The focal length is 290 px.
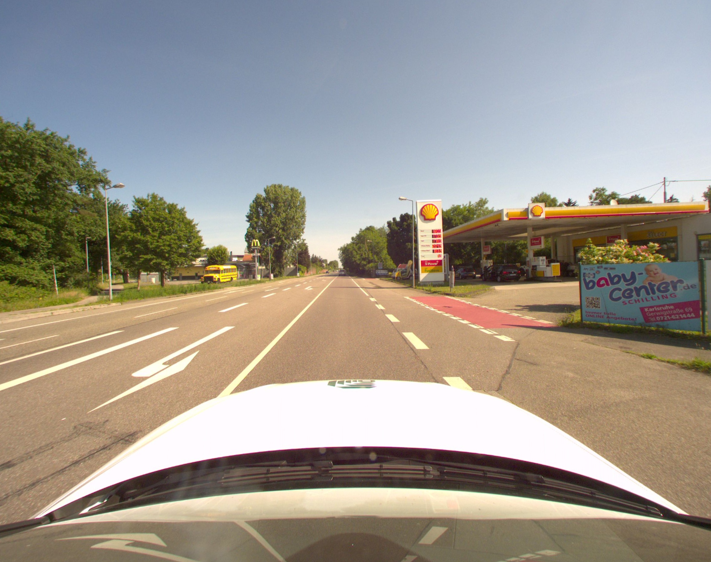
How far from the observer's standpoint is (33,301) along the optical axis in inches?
682

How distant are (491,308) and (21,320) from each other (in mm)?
19418

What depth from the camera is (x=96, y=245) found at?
38.2 meters

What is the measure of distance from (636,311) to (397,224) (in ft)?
162

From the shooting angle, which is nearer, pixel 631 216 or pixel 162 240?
pixel 631 216

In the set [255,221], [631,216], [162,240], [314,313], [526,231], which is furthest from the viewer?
[255,221]

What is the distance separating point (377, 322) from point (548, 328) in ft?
14.0

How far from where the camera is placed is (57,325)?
9.77 m

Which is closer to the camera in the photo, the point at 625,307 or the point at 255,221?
the point at 625,307

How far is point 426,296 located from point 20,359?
15.1m

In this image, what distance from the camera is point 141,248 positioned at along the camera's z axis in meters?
26.8

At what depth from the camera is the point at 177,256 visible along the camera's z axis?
29112 mm

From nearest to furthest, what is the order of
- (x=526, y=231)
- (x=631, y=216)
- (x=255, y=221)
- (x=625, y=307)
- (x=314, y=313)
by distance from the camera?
(x=625, y=307) → (x=314, y=313) → (x=631, y=216) → (x=526, y=231) → (x=255, y=221)

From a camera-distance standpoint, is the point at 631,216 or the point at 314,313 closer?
the point at 314,313

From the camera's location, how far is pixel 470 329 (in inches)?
287

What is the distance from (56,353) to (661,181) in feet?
169

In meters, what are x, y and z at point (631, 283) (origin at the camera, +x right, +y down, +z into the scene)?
(6.30, 0.05, 6.88)

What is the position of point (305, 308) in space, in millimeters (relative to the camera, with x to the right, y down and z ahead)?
(-2039, 1064, 11741)

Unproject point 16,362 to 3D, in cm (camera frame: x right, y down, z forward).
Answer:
(-602, 143, 507)

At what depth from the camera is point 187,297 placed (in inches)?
833

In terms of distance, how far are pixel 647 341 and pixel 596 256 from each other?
557cm

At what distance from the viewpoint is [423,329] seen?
7.28 m

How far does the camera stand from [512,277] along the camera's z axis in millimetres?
25817
